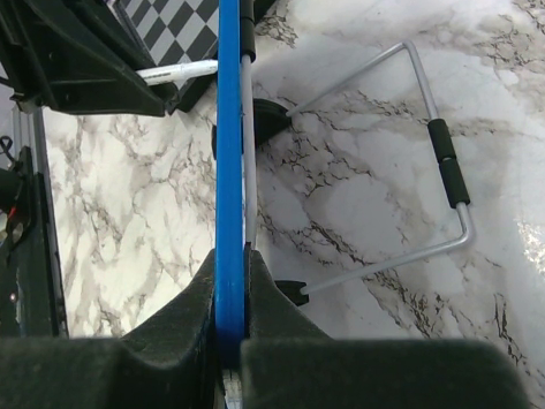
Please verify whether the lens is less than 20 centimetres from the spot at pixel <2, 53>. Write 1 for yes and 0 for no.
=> 0
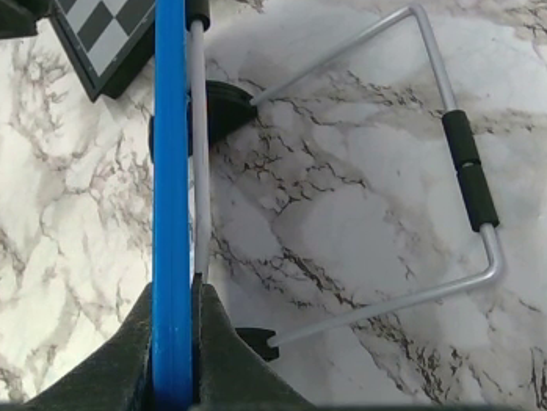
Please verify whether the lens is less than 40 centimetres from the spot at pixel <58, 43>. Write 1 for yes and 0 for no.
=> 0
